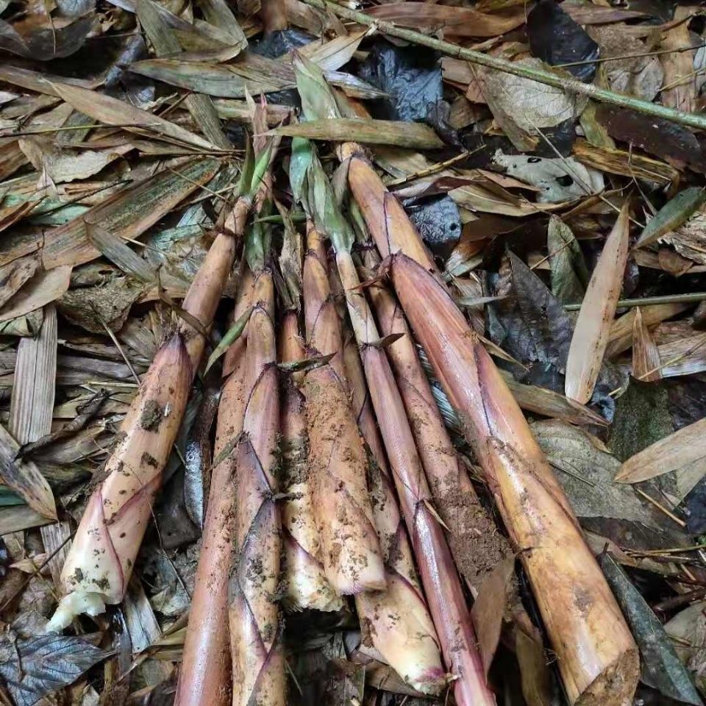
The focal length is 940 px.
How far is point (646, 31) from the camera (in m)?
0.741
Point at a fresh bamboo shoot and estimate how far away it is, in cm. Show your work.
Pixel: (335, 446)
Opposite edges: (309, 232), (353, 593)
Apparent size = √((353 - 309)² + (593 - 232)²) = 364 px
Physical size ≈ 20.3 cm
Distance from the camera = focal length × physical size / apparent size = 940 × 20.3 / 364 = 52.4 cm
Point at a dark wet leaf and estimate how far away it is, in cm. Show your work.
Pixel: (403, 81)
Opposite edges: (373, 46), (428, 112)
Apparent size = √((428 - 373)² + (112 - 46)²) = 86 px
Physical size ≈ 6.5 cm
Distance from the camera = focal length × physical size / apparent size = 940 × 6.5 / 86 = 71.0 cm
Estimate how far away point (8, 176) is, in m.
0.698
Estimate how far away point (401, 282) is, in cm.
59.7
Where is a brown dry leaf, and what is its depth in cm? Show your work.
Pixel: (597, 312)
Opposite edges: (575, 399), (628, 201)
Apparent size = √((628 - 575)² + (399 - 201)²) = 205 px
Physical size ≈ 13.3 cm
Distance from the camera = focal length × physical size / apparent size = 940 × 13.3 / 205 = 61.0 cm
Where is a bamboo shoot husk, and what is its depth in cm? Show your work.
Pixel: (141, 450)
Opposite edges: (59, 629), (244, 200)
Apparent size = √((244 - 59)² + (629 - 200)²) = 467 px
Physical size ≈ 27.2 cm
Distance from the camera = focal length × physical size / apparent size = 940 × 27.2 / 467 = 54.7 cm
